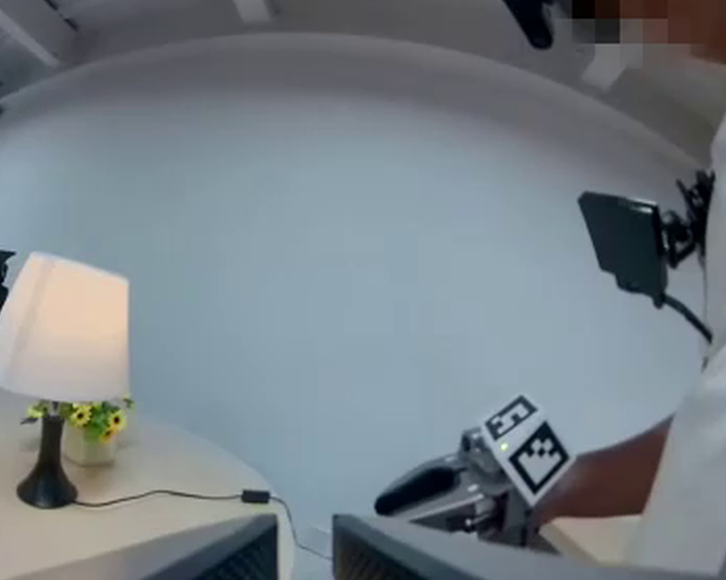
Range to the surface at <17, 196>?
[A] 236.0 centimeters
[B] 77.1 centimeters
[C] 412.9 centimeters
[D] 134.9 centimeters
[D] 134.9 centimeters
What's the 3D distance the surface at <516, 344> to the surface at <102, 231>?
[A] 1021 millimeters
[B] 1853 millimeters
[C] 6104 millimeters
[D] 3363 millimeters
[B] 1853 millimeters
